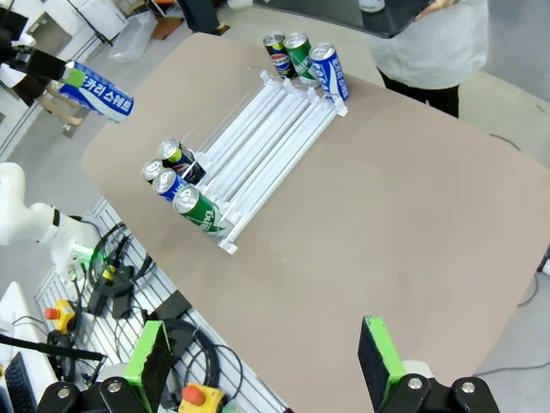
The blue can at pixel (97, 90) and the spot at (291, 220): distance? Somewhere around 15.8 inches.
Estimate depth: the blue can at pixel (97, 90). Somewhere near 17.4 inches.
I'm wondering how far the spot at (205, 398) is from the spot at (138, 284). About 16.0 inches apart.
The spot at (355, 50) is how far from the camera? It's roughly 80.5 inches from the lens.
